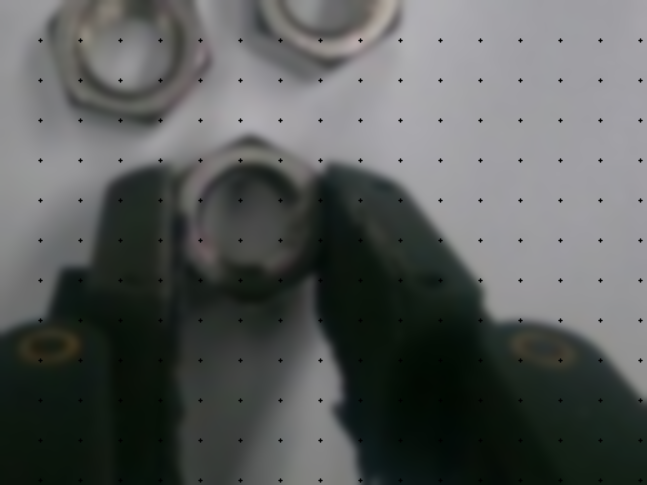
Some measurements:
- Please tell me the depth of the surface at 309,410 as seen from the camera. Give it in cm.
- Approximately 11.9 cm
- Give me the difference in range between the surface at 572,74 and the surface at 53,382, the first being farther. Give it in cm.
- Approximately 6.8 cm
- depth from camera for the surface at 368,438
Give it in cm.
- Approximately 7.9 cm
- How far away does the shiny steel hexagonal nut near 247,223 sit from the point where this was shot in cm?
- Approximately 10.4 cm
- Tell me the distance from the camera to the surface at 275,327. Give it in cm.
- Approximately 11.7 cm
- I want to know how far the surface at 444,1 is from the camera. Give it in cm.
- Approximately 12.2 cm
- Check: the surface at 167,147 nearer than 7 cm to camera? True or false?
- False
